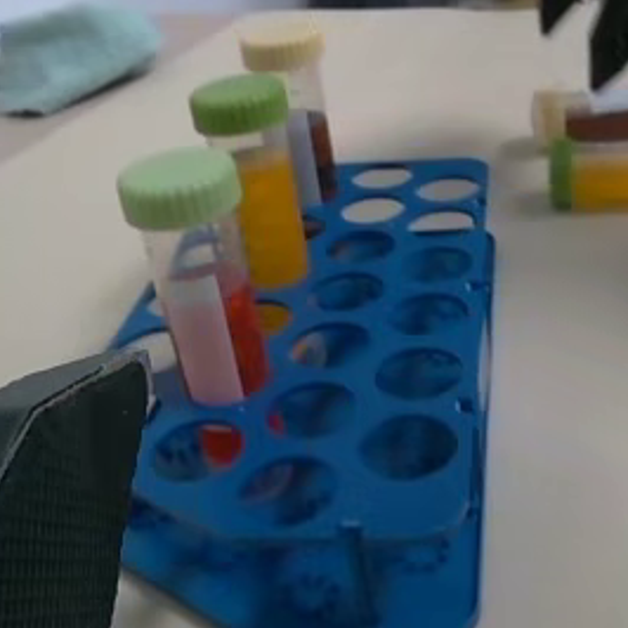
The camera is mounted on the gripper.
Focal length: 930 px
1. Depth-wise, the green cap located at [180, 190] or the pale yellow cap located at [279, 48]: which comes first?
the green cap
